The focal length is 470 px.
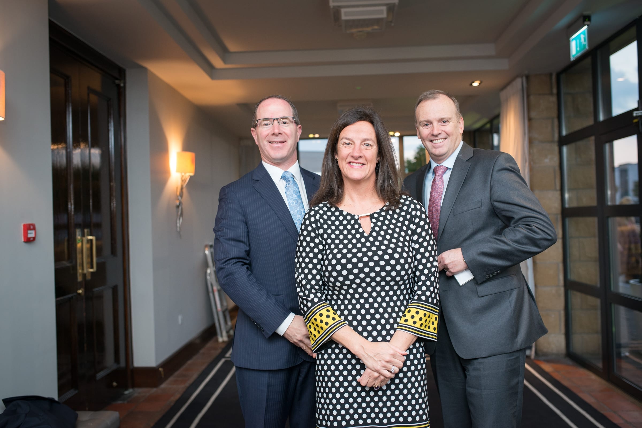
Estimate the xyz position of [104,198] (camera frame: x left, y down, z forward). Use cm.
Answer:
(177, -13, 385)

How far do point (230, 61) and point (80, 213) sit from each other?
6.96 feet

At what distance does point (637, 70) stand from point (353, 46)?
2.34 metres

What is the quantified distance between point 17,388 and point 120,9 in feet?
7.58

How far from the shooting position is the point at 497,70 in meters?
4.65

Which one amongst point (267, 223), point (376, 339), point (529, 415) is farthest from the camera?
point (529, 415)

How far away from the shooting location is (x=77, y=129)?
3.43 m

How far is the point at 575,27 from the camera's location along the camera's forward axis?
356cm

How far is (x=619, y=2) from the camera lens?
317 centimetres

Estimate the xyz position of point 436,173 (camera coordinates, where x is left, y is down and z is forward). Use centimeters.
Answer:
(-51, -18, 205)

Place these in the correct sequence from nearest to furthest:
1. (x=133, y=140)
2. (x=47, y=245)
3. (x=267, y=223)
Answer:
(x=267, y=223)
(x=47, y=245)
(x=133, y=140)

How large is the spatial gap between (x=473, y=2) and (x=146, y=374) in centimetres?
415

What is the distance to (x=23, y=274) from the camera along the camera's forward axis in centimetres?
252

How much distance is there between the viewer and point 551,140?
4863 mm

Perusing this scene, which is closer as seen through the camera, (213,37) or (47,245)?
(47,245)

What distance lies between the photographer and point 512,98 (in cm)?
509

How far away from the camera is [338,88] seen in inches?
205

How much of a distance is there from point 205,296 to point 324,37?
3.52m

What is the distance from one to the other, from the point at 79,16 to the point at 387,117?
5.40 meters

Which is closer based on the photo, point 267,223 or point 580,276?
point 267,223

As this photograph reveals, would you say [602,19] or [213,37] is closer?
[602,19]

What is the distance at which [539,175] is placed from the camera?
4.86 metres

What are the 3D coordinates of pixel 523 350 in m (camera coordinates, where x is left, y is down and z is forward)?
(-0.83, 0.55, 1.91)
